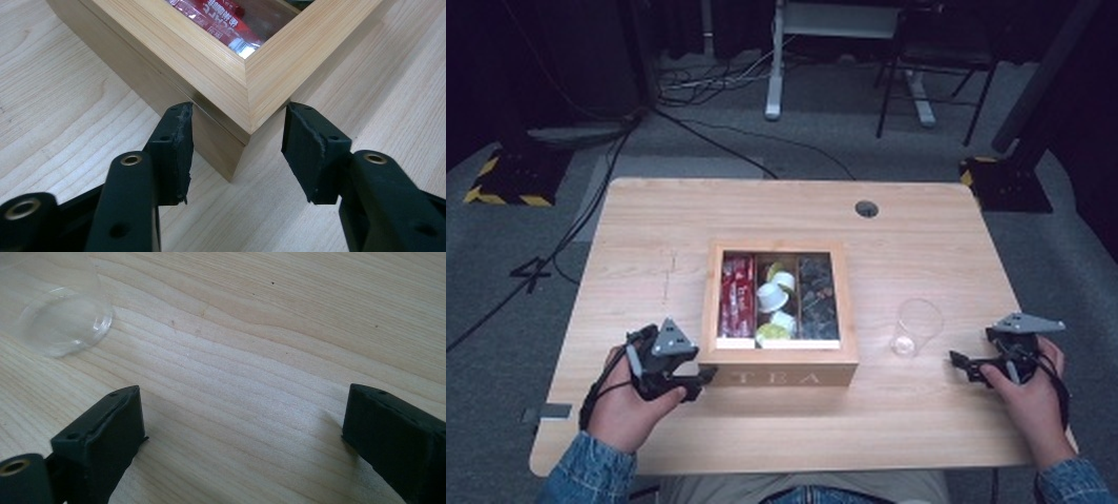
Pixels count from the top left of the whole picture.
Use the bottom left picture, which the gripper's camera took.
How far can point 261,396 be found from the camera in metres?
0.109

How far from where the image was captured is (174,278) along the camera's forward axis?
0.480 ft

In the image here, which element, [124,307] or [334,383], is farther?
[124,307]

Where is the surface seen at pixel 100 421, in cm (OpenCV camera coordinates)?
(-3.3, 1.2, 6.2)

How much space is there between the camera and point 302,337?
12.4 centimetres

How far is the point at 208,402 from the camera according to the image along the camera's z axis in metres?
0.107

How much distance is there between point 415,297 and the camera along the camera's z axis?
139mm

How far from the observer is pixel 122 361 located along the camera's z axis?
117 millimetres

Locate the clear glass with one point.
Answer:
[65,326]

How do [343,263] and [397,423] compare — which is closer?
[397,423]

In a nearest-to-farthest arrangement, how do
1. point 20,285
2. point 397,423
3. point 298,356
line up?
point 397,423 → point 298,356 → point 20,285

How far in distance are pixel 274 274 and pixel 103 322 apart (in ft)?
0.358

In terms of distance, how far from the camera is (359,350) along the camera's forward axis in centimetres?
12.1

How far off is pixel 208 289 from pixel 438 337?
0.433ft

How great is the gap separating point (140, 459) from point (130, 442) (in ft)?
0.080

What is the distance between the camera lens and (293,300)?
13.7cm

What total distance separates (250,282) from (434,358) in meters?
0.108

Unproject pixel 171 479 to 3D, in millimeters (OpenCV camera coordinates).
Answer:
(-20, 41, 92)
